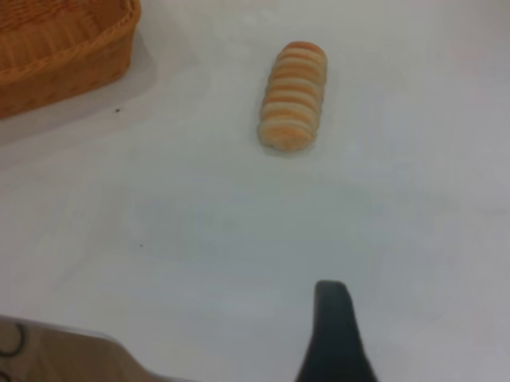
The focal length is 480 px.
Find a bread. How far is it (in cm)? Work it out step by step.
Location: (292, 95)
Edges: (265, 91), (323, 102)
Apparent size = √((323 − 265)² + (102 − 91)²) = 59 px
True size ≈ 6.2 cm
Depth = focal length × true size / apparent size = 480 × 6.2 / 59 = 50.4 cm
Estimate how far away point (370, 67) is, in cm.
58.8
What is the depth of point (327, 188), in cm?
49.9
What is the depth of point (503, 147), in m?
0.528
